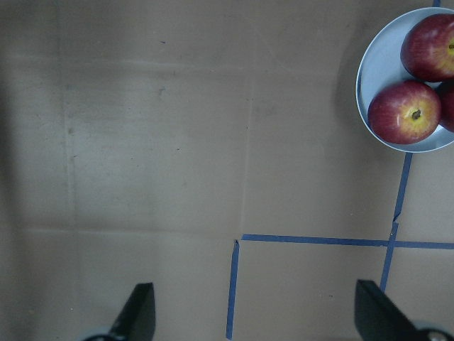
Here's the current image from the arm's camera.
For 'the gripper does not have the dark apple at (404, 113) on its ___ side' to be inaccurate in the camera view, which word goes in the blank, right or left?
Right
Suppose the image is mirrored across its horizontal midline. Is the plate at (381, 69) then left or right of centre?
Right
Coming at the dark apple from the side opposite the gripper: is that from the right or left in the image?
Right
